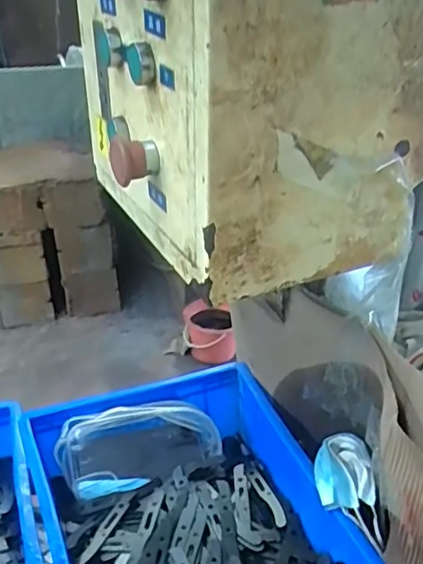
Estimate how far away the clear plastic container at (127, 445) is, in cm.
76.6
